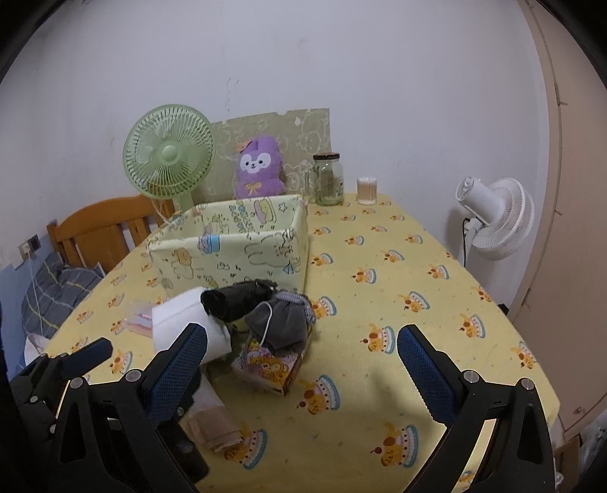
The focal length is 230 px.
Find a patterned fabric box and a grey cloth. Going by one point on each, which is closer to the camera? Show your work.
Patterned fabric box: at (220, 244), depth ≈ 24.2 cm
Grey cloth: at (291, 317), depth ≈ 18.9 cm
Comparison: 18.9 < 24.2
Answer: grey cloth
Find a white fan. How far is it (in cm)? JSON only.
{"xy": [498, 228], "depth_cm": 51.3}
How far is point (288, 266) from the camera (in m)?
0.254
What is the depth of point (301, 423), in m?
0.152
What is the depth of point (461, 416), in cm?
4.5
